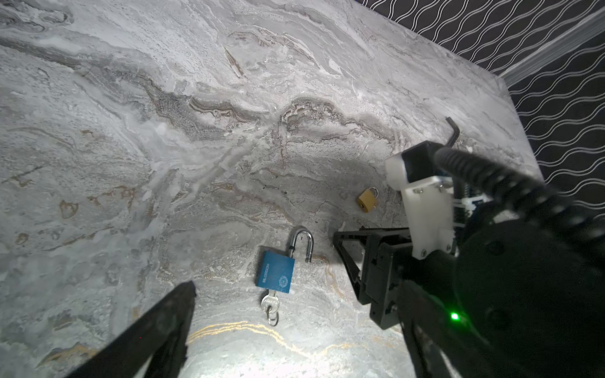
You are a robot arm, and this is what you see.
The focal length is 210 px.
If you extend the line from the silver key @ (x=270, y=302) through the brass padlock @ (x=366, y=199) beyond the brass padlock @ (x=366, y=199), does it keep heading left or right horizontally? right
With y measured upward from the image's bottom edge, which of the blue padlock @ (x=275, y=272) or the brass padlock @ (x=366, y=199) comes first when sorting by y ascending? the blue padlock
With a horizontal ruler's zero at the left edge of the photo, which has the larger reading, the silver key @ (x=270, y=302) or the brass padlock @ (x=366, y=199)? the brass padlock
